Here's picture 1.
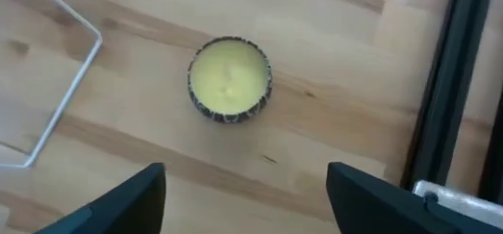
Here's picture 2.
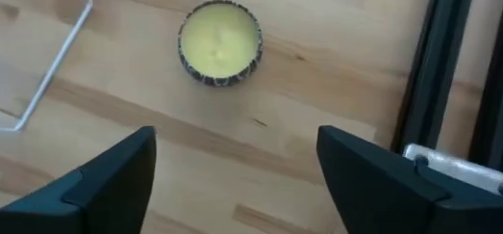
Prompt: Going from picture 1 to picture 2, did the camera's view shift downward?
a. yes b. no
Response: a.

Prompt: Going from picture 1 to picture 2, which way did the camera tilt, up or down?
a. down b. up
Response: a.

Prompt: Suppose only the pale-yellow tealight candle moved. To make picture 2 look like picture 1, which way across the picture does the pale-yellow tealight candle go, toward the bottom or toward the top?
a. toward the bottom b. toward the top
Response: a.

